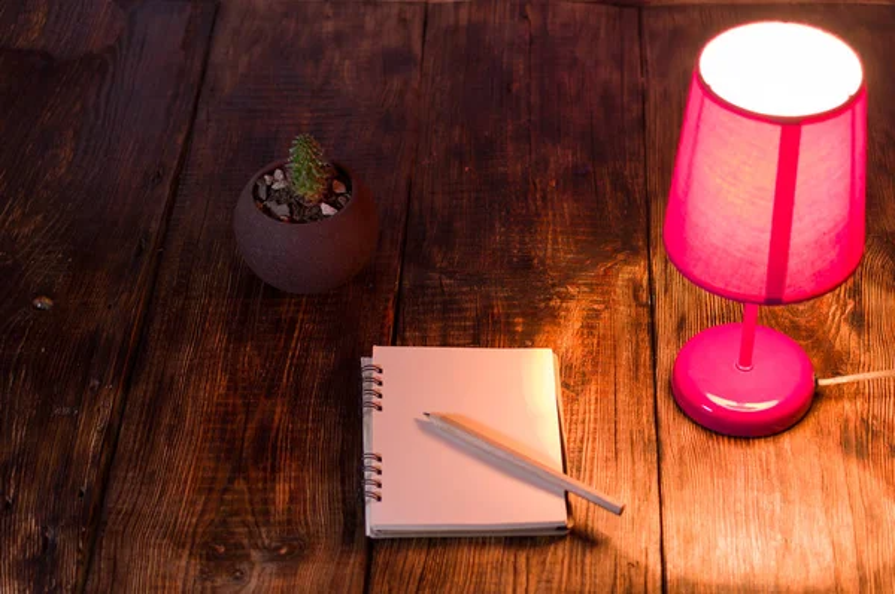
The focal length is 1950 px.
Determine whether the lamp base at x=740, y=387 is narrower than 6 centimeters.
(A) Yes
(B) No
B
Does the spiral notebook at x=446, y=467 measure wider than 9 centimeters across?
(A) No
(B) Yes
B
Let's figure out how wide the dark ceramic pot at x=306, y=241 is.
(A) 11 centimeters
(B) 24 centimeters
A
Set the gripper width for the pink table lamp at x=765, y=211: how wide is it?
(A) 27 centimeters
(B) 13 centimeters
B
